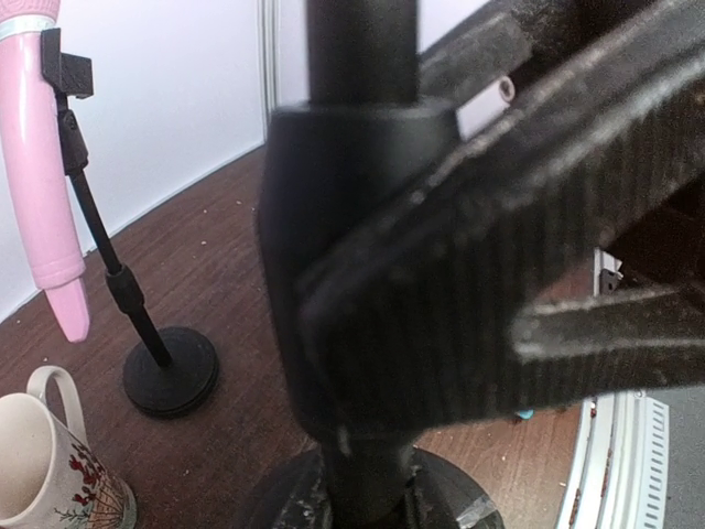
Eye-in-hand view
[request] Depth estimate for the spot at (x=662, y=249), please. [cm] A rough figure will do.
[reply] 6
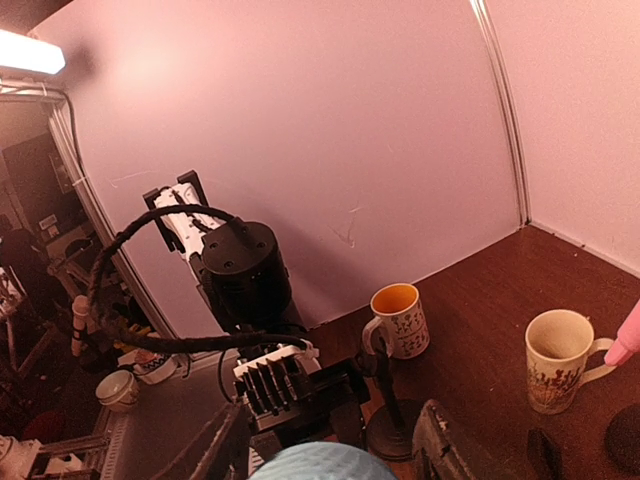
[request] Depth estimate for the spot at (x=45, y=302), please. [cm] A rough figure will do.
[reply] 271
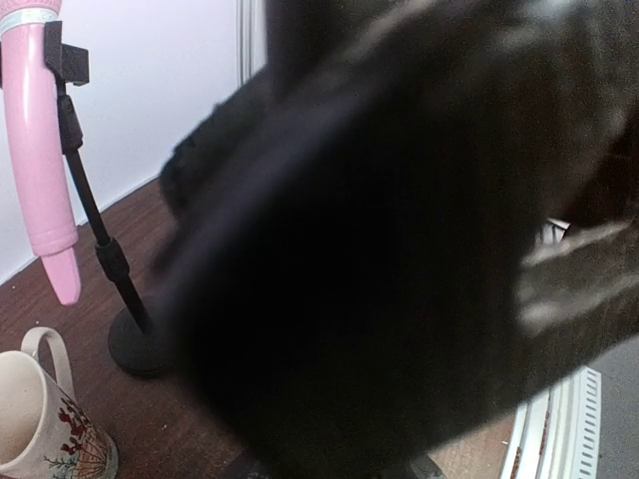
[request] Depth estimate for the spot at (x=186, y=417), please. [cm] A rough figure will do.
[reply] 29
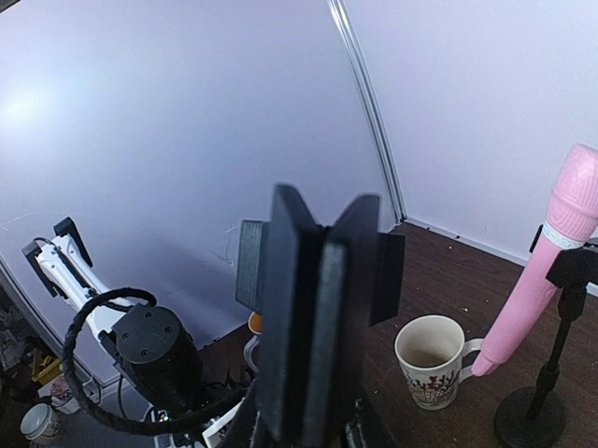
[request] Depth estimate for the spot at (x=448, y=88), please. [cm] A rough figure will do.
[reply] 59
